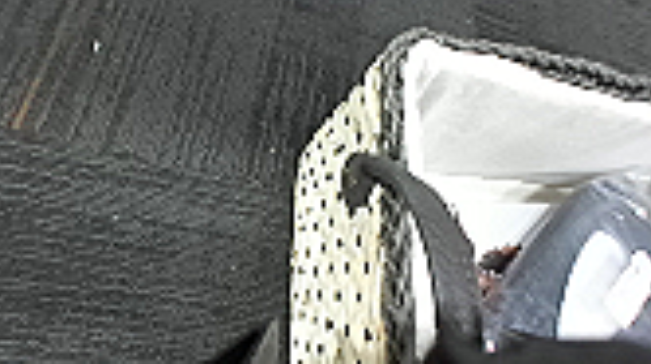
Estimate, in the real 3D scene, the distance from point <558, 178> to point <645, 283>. The distance is about 12.0 centimeters.
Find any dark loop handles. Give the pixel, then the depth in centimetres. <441, 232>, 10.8 centimeters
